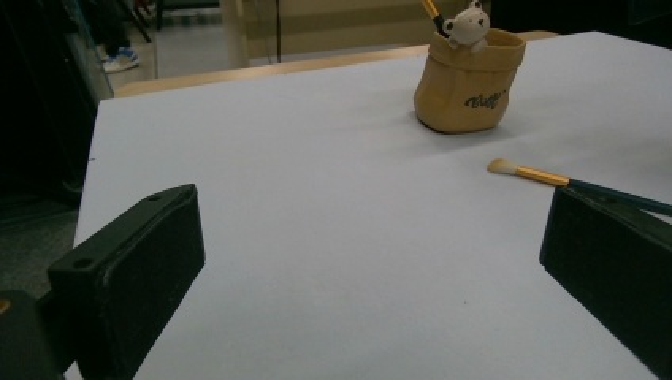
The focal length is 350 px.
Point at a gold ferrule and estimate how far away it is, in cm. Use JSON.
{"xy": [549, 178], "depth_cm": 25.7}
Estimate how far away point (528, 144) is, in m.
0.30
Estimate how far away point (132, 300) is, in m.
0.06
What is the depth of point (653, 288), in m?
0.07
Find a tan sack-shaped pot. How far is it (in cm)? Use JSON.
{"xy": [460, 98], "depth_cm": 29.4}
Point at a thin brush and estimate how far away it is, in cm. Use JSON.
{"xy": [503, 167], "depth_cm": 26.8}
